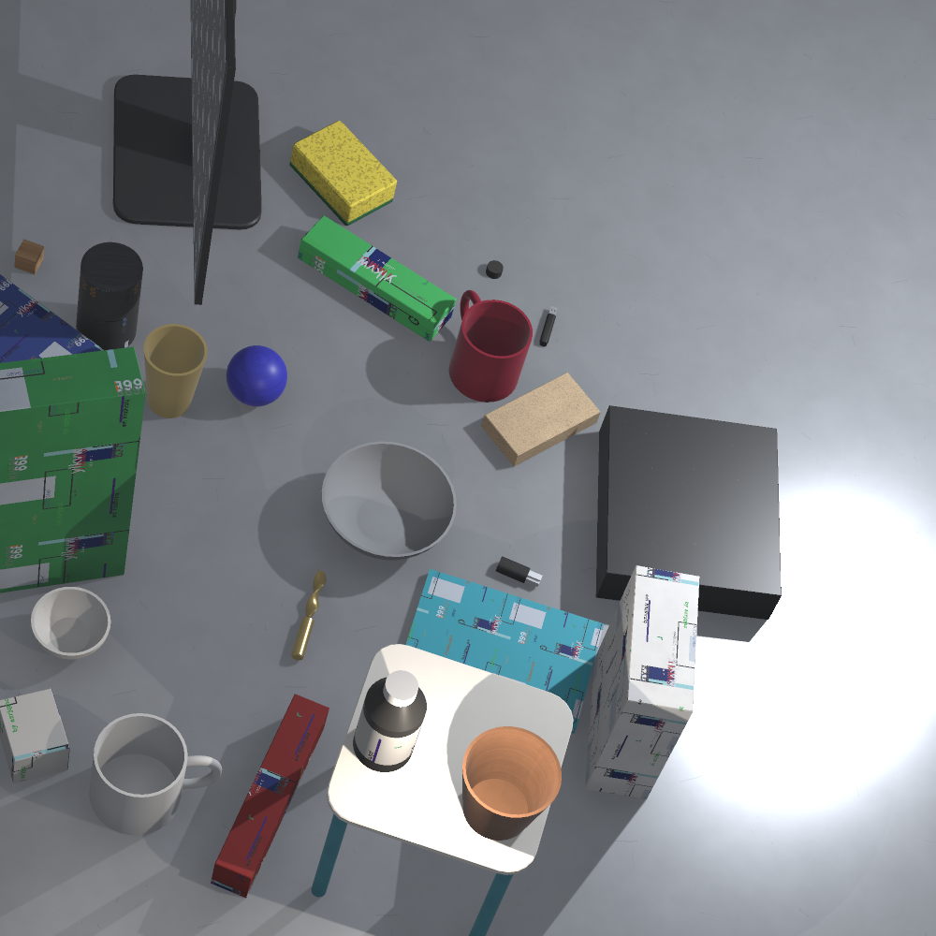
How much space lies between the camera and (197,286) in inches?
105.63

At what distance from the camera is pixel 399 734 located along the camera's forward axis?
2.284m

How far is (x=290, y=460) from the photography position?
2763 millimetres

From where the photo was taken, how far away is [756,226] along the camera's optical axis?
120.48 inches

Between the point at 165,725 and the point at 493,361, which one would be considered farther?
the point at 493,361

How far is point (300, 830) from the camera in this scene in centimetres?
252.6

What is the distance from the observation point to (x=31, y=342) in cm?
272.7

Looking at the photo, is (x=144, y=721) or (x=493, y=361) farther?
(x=493, y=361)

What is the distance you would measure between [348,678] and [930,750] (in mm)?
625

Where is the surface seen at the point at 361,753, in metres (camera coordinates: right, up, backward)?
(-0.098, -0.262, -2.336)

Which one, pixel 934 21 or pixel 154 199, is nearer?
pixel 154 199

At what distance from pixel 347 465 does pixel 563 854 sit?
482mm

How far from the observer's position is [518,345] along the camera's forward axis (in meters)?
2.855

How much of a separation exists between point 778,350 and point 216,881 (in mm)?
948

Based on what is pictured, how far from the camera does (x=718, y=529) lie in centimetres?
274.6

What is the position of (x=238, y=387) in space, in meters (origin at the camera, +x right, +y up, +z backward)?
(-0.248, 0.088, -2.749)

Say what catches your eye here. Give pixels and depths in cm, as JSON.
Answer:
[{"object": "cup", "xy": [507, 781], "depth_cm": 235.9}, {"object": "bowl", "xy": [388, 500], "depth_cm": 275.1}]

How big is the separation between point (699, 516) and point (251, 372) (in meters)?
0.509
